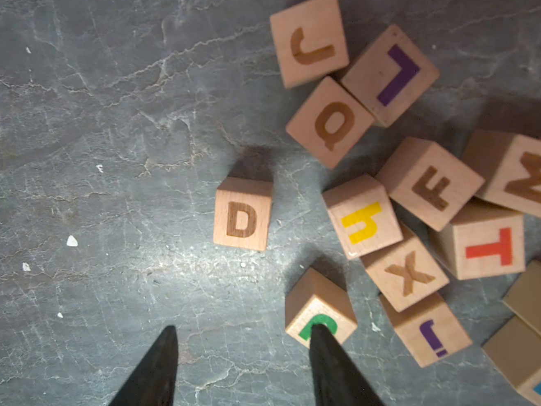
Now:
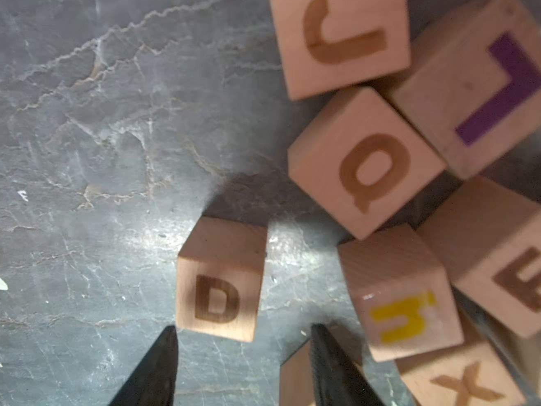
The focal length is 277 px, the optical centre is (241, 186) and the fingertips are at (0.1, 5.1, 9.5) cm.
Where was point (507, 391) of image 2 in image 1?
[435, 273]
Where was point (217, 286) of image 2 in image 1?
[242, 209]
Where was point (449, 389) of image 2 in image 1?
[398, 276]
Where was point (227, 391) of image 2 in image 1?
[244, 324]
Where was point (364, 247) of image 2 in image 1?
[338, 187]
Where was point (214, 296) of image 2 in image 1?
[240, 217]
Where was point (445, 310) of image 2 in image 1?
[387, 215]
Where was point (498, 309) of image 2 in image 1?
[418, 211]
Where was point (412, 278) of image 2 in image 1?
[364, 194]
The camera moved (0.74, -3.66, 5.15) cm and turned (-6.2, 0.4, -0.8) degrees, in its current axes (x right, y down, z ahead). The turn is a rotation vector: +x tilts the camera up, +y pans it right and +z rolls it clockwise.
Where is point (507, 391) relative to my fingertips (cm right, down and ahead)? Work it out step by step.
Same point in image 1: (435, 273)
Lens distortion: small
Without the rotation = (435, 273) rotated by (6.2, -0.4, 0.8) degrees = (426, 243)
Parallax in y = 243 - 391 = -148 px
Pixels from centre = 243 - 186 = 57 px
Depth = (focal length · move down - pixels from centre · move ahead) / parallax = (277 · (-3.66) - 57 · 5.15) / (-148) = (-1013.82 - 293.55) / (-148) = -1307.37 / (-148) = 8.8 cm
Right of the camera ≈ 8.4 cm
Down from the camera ≈ 6.1 cm
From the fingertips = (right, down, depth) - fingertips = (8.4, 6.1, 8.8) - (0.1, 5.1, 9.5) = (8.3, 1.0, -0.7) cm
Between the fingers? no
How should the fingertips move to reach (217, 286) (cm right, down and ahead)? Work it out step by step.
Same point in image 1: (242, 209)
Lens distortion: small
Without the rotation = (242, 209) rotated by (6.2, -0.4, 0.8) degrees = (240, 179)
Parallax in y = 179 - 286 = -107 px
Pixels from centre = 179 - 186 = -7 px
Depth = (focal length · move down - pixels from centre · move ahead) / parallax = (277 · (-3.66) - (-7) · 5.15) / (-107) = (-1013.82 - (-36.05)) / (-107) = -977.77 / (-107) = 9.1 cm
Right of the camera ≈ -0.8 cm
Down from the camera ≈ 3.1 cm
From the fingertips = (right, down, depth) - fingertips = (-0.8, 3.1, 9.1) - (0.1, 5.1, 9.5) = (-0.9, -2.0, -0.4) cm
Between the fingers? no
